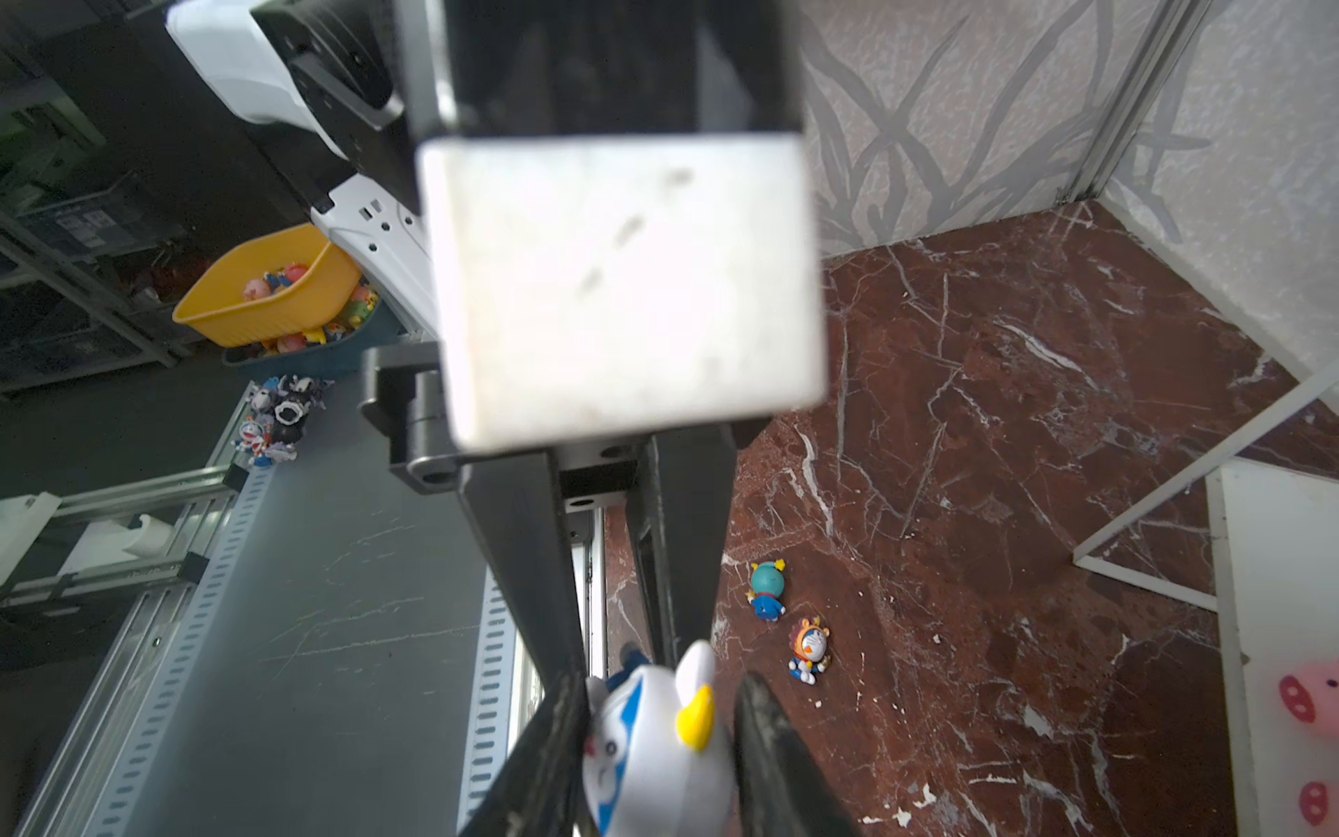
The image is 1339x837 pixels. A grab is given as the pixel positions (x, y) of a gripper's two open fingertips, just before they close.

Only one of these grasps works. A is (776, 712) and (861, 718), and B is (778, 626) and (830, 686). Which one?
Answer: B

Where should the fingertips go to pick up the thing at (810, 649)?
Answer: [[778, 635], [839, 672]]

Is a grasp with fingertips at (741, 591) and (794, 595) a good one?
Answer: Yes

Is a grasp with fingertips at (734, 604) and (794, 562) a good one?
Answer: Yes

